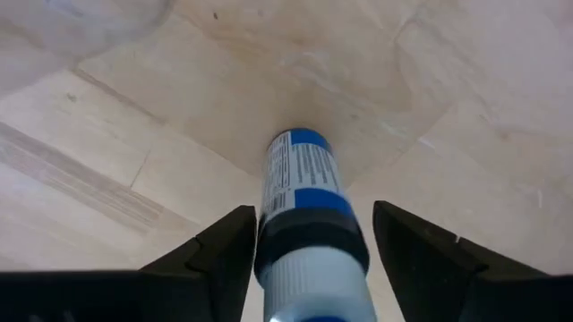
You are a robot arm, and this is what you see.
Please state the horizontal and vertical adjustment that aligns the gripper's axis with the blue-and-white label at pixel (304, 193). Use cm.
Answer: 0.5 cm left, 1.6 cm up
